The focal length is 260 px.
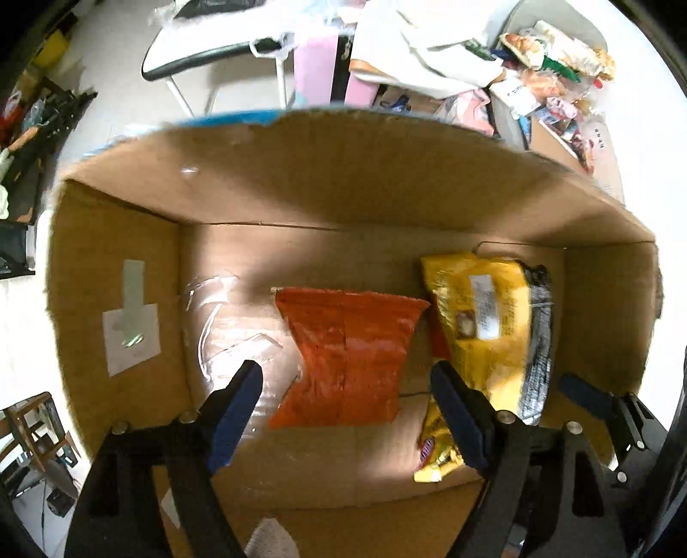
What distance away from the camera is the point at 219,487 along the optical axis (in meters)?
0.163

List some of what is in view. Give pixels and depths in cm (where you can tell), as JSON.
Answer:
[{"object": "orange snack bag", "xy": [348, 356], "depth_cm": 13.4}, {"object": "white chair", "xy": [207, 47]}, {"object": "cardboard box", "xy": [343, 180]}]

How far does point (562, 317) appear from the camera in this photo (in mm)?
188

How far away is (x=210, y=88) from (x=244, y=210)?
1146 mm

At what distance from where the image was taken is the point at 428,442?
0.520ft

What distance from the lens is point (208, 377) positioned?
6.12 inches

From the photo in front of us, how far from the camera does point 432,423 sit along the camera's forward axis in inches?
6.55

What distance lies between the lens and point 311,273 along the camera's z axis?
0.161 m

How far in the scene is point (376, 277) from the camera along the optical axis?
165mm

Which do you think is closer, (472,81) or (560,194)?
(560,194)

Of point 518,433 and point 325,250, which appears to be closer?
point 518,433

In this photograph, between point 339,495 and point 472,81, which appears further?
point 472,81

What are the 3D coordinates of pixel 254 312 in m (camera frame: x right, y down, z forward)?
(-0.057, 0.013, 0.158)

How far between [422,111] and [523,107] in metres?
0.346

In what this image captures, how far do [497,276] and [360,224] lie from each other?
92 mm

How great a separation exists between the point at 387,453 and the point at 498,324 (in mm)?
132

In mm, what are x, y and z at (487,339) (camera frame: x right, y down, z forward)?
(86, 29, 142)

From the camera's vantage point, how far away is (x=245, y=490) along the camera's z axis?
16.6cm
